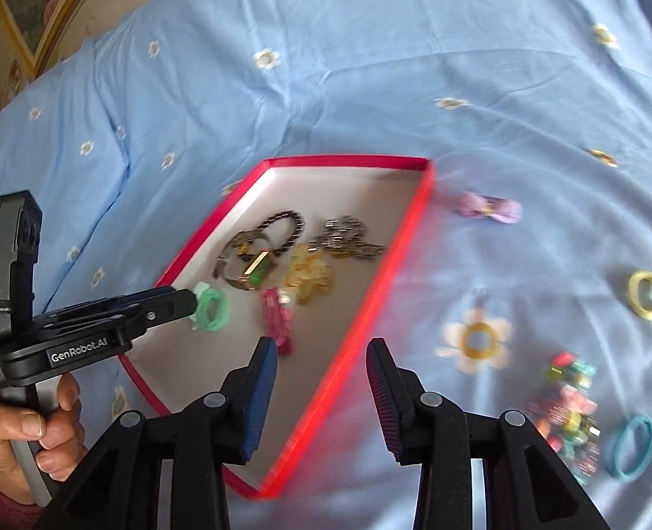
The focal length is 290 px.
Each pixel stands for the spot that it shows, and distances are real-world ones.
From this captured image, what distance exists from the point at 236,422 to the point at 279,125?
1.573 ft

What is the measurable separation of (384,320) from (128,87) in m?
0.835

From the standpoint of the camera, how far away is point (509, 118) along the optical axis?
25.1 cm

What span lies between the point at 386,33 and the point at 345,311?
1.440 ft

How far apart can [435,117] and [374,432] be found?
0.330m

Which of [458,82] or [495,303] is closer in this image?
[495,303]

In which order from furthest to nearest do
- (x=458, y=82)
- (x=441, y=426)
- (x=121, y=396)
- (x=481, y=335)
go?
(x=458, y=82) → (x=121, y=396) → (x=481, y=335) → (x=441, y=426)

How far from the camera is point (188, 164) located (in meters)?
0.517

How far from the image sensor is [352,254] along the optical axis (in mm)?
232

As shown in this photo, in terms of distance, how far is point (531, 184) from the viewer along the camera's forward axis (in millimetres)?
198

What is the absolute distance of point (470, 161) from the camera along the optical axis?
0.776 ft

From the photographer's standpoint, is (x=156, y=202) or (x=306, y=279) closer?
(x=306, y=279)

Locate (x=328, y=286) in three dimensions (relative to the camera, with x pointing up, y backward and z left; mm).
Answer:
(-16, -221, -2)

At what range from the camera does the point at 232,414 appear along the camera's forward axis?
0.070 m

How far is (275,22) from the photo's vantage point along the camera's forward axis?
1.263ft

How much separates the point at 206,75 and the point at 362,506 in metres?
0.671

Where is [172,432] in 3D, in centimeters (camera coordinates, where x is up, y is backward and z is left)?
(-4.5, -6.1, 4.1)

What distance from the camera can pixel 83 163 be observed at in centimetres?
57.8

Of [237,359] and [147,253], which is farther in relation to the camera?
[147,253]

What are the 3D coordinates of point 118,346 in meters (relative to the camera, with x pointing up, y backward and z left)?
(-0.040, -0.112, 0.101)

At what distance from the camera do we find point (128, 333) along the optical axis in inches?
4.80

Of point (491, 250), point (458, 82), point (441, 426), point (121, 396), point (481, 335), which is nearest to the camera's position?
point (441, 426)

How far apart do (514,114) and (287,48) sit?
15.12 inches
